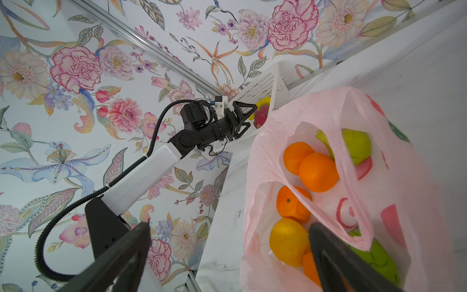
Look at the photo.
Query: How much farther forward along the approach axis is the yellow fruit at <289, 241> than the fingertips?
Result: ~5.2 in
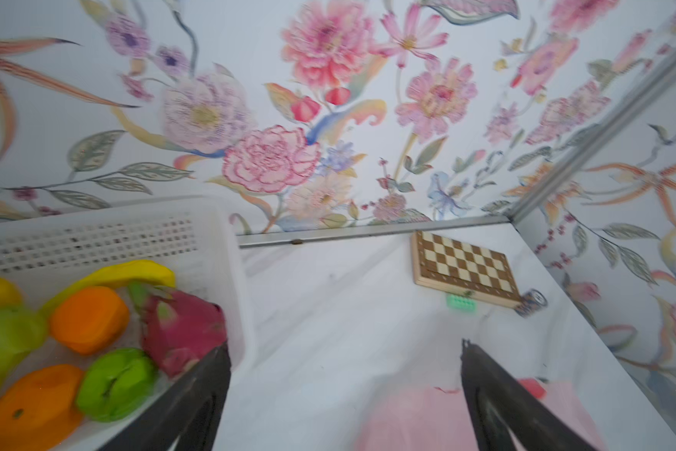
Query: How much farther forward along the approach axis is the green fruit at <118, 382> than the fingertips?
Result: ~4.3 in
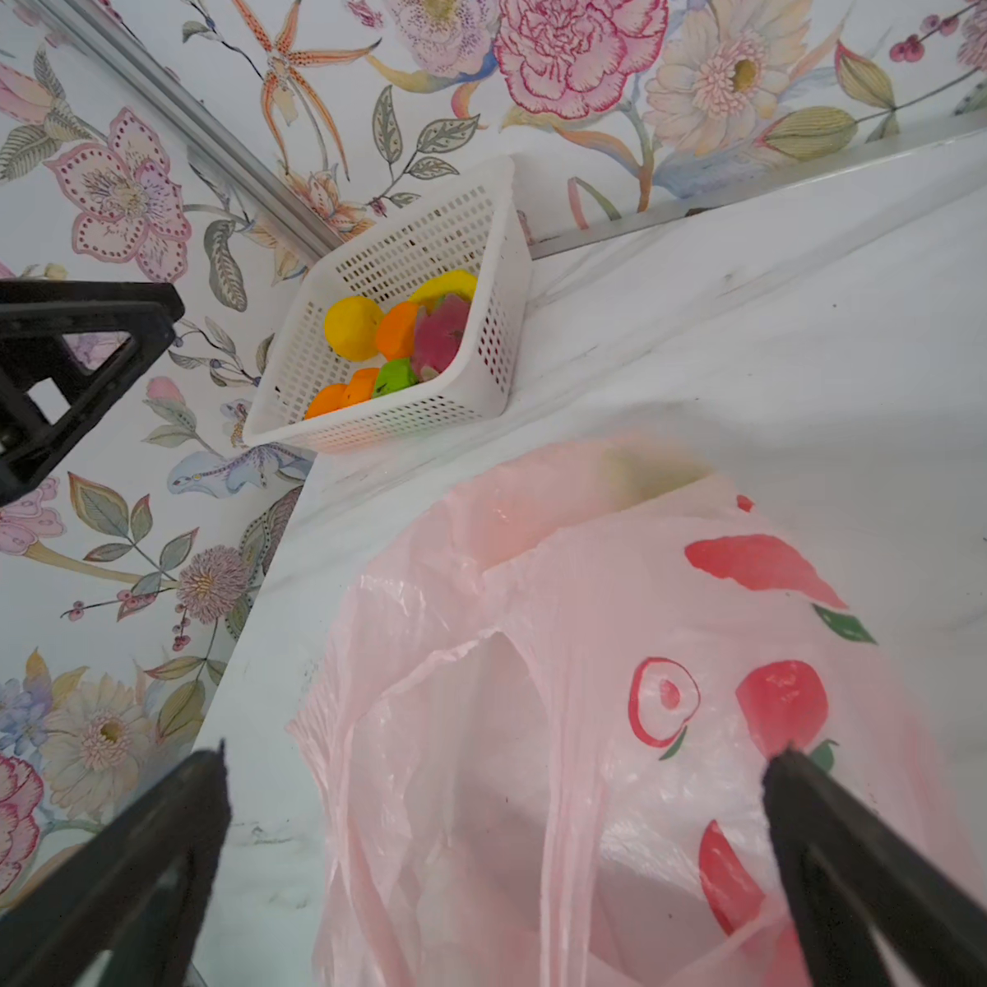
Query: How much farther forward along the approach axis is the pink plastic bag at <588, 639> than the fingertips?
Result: ~3.4 in
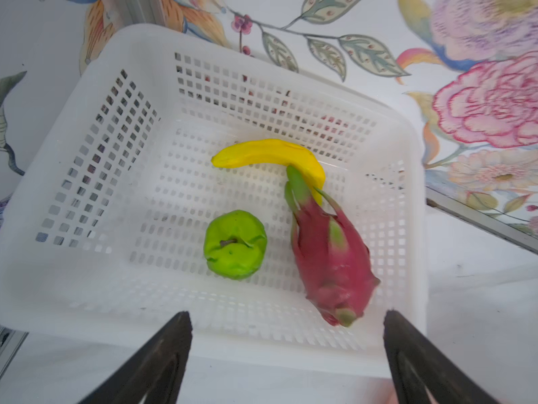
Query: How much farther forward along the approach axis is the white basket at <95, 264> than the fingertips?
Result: ~4.2 in
